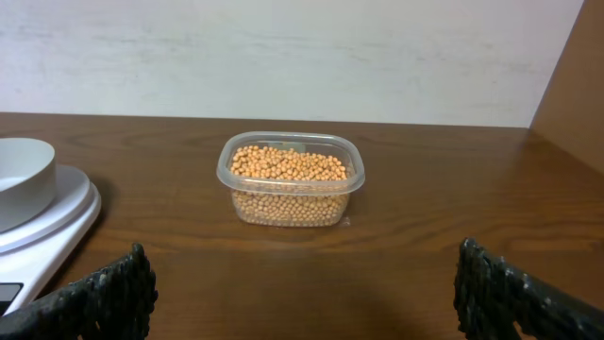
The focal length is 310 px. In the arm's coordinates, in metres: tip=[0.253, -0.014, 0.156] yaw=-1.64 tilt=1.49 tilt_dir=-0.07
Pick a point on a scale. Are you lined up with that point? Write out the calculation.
Scale: at (39, 244)
Spot straight below the gripper: below the picture
Error right in the picture ~ -0.234 m
Error up in the picture ~ 0.139 m
Picture right, in the arm's axes = (cos(yaw), sin(yaw)) = (cos(-1.64), sin(-1.64)) = (-0.069, -0.998)
Picture up, in the arm's axes = (-sin(yaw), cos(yaw)) = (0.998, -0.069)
Move = error right * picture right + error up * picture up = -0.234 * (-0.069, -0.998) + 0.139 * (0.998, -0.069) = (0.155, 0.224) m
Target = tip + move = (0.253, -0.014) + (0.155, 0.224) = (0.408, 0.210) m
Distance to move = sqrt(0.155**2 + 0.224**2) = 0.272 m
Lined up (within 0.02 m)? 0.272 >= 0.02, so no
